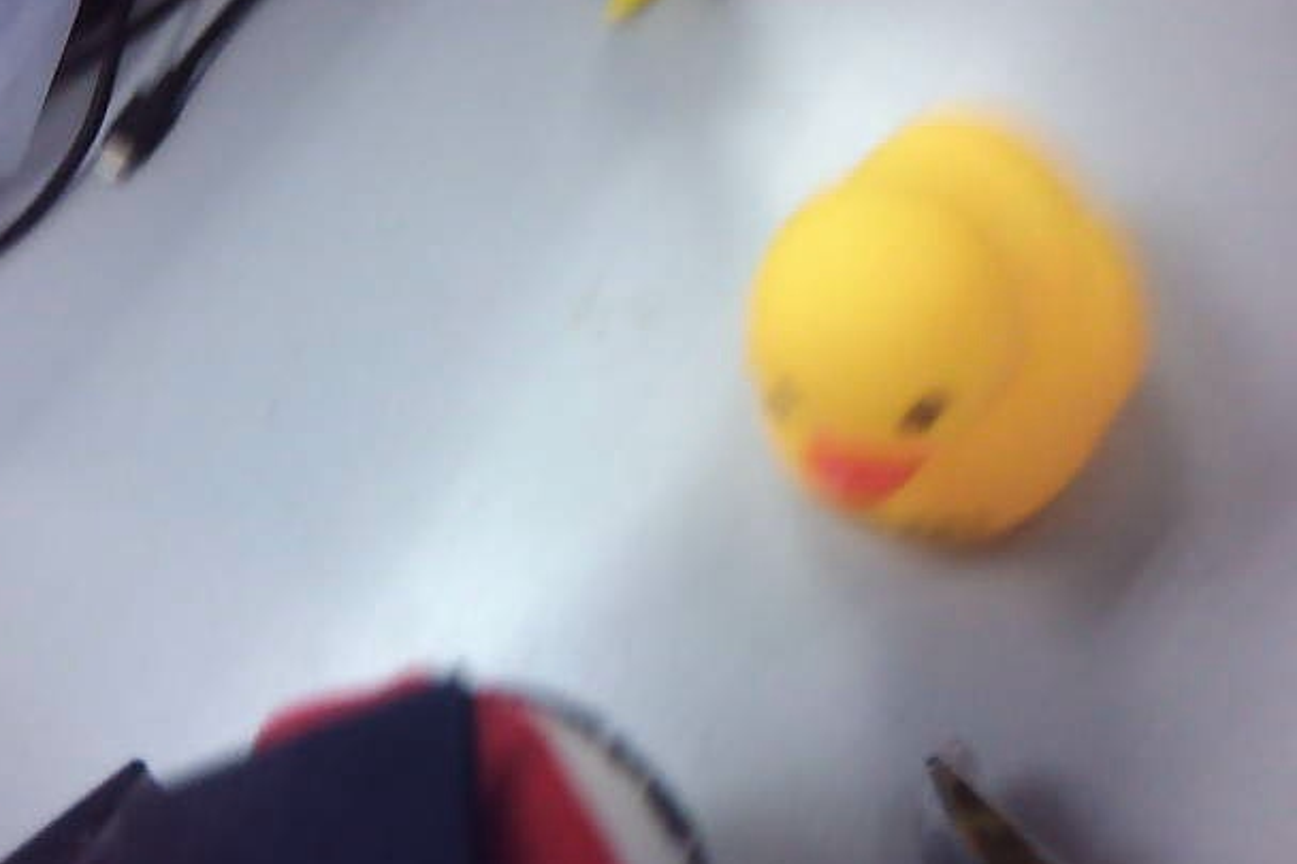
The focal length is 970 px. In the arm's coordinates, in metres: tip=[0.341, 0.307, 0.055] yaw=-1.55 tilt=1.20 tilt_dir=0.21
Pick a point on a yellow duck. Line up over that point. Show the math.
Yellow duck: at (943, 327)
Where the gripper would land: (535, 773)
Error right in the image ~ 0.047 m
Error up in the image ~ 0.034 m
Image right, in the arm's axes = (cos(yaw), sin(yaw)) = (cos(-1.55), sin(-1.55)) = (0.021, -1.000)
Image up, in the arm's axes = (-sin(yaw), cos(yaw)) = (1.000, 0.021)
Move = error right * image right + error up * image up = 0.047 * (0.021, -1.000) + 0.034 * (1.000, 0.021) = (0.035, -0.046) m
New position = tip + move = (0.341, 0.307) + (0.035, -0.046) = (0.376, 0.261) m
Distance to move = sqrt(0.035**2 + (-0.046)**2) = 0.058 m
Lined up before moving (within 0.02 m)? 0.058 >= 0.02, so no
